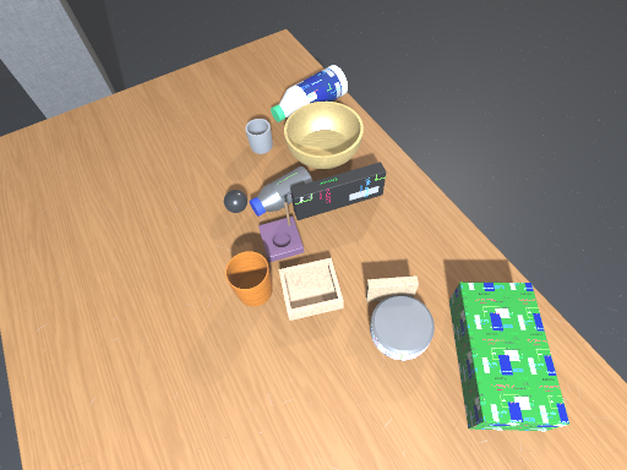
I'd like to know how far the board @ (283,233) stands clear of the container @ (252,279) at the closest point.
0.02 m.
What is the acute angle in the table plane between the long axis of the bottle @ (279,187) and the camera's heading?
60°.
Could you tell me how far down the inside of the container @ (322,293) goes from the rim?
0.02 m.
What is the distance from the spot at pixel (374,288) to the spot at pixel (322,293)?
0.08 m.
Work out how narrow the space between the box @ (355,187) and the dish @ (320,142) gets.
0.05 m.
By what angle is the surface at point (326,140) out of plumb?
90°.
